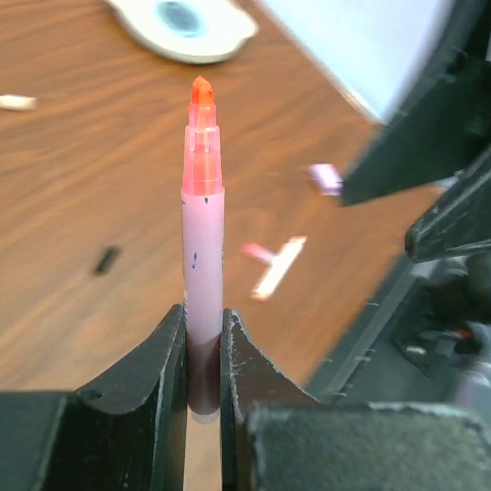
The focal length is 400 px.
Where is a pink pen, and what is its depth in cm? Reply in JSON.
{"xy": [203, 189], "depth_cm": 9.5}
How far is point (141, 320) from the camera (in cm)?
39.0
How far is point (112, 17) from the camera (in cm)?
55.0
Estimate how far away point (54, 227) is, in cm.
39.5
